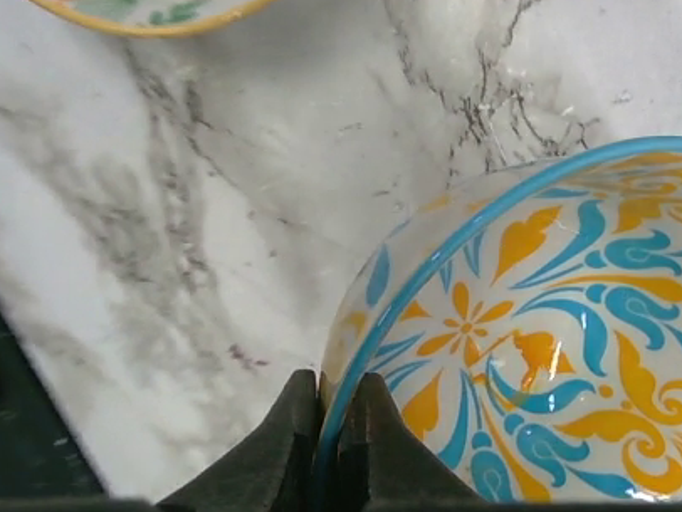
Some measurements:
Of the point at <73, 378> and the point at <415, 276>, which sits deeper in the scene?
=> point at <73, 378>
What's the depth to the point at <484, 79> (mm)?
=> 210
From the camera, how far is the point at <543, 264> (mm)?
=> 171
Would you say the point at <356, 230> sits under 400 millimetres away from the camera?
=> Yes
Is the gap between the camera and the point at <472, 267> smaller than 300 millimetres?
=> Yes
